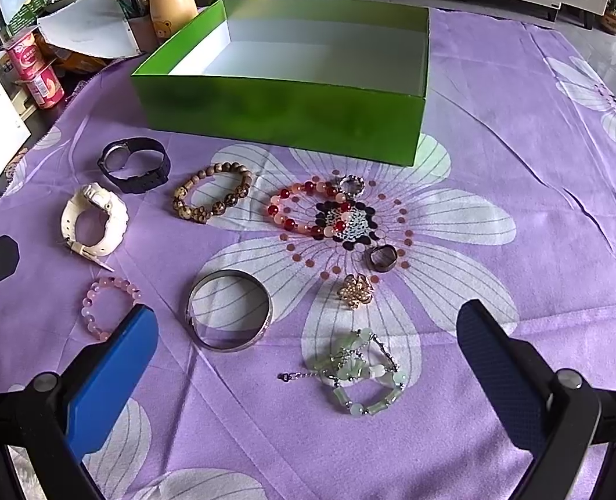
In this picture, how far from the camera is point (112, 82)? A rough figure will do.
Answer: 42 cm.
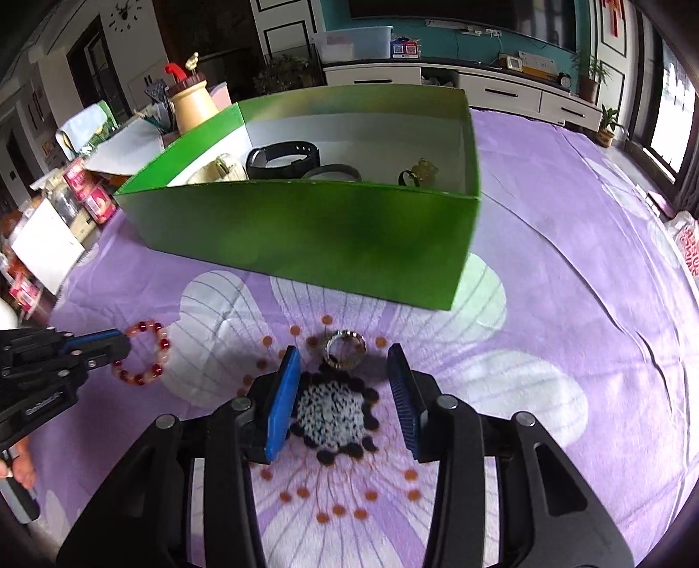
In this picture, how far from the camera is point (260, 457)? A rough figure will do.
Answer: 6 cm.
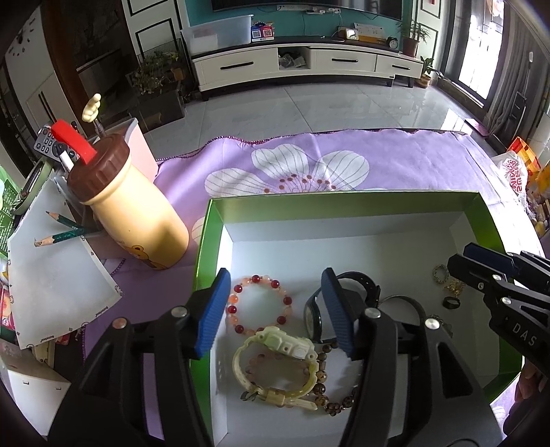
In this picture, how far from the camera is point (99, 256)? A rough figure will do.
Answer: 20 cm.
